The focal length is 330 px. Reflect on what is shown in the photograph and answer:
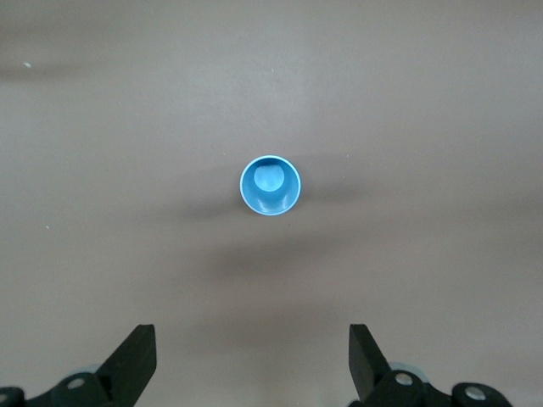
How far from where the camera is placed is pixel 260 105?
1.655 feet

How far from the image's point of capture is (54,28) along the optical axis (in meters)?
0.470

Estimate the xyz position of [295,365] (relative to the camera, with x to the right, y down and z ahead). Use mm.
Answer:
(40, 294, 609)

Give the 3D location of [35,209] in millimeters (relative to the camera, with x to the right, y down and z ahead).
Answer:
(-385, 3, 525)

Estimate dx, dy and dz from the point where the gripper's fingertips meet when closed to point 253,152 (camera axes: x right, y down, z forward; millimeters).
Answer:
(-23, -149, 356)

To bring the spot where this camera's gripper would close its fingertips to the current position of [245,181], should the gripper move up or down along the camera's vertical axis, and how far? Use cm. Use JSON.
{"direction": "up", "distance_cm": 10.0}

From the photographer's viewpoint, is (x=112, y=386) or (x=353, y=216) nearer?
(x=112, y=386)

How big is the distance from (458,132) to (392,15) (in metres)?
0.209

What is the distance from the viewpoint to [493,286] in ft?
1.936

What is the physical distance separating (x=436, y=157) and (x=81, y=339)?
0.687 m

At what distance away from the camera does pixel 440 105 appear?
0.515m

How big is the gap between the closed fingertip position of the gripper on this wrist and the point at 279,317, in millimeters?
444

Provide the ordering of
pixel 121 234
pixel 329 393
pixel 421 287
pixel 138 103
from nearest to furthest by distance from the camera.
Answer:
1. pixel 138 103
2. pixel 121 234
3. pixel 421 287
4. pixel 329 393

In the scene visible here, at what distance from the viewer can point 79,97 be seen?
49.1cm

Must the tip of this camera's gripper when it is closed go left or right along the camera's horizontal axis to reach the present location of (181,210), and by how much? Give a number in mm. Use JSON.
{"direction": "left", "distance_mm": 141}

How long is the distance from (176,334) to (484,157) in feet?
1.994

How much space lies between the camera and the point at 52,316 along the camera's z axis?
22.33 inches

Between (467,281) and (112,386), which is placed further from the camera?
(467,281)

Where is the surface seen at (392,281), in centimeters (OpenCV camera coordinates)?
(20.9, 13.2, 57.9)

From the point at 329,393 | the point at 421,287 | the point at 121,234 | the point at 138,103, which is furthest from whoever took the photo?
the point at 329,393

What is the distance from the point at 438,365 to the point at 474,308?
0.130 m

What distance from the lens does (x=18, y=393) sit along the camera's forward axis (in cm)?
9.9

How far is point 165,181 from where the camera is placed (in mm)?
524

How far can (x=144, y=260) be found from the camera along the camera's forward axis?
55.2 centimetres

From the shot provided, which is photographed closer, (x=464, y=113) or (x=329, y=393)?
(x=464, y=113)

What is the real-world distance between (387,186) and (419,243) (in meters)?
0.120

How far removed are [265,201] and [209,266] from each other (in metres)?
0.161
